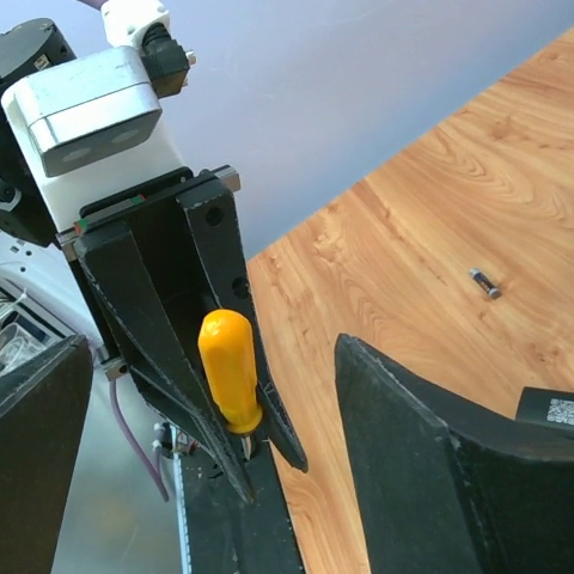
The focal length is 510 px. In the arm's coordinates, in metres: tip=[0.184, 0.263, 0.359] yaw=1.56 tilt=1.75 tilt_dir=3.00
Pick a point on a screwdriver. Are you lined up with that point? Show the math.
Screwdriver: at (226, 329)
Spot straight below the gripper: below the image
Error right in the image ~ 0.008 m
Error up in the image ~ 0.009 m
Image right, in the arm's axes = (cos(yaw), sin(yaw)) = (cos(1.56), sin(1.56)) = (0.011, 1.000)
Image up, in the arm's axes = (-sin(yaw), cos(yaw)) = (-1.000, 0.011)
Move = error right * image right + error up * image up = 0.008 * (0.011, 1.000) + 0.009 * (-1.000, 0.011) = (-0.009, 0.008) m
New position = tip + move = (0.184, 0.263) + (-0.009, 0.008) = (0.175, 0.271) m
Distance to move = sqrt((-0.009)**2 + 0.008**2) = 0.012 m
Lined up (within 0.02 m)? 0.012 < 0.02, so yes
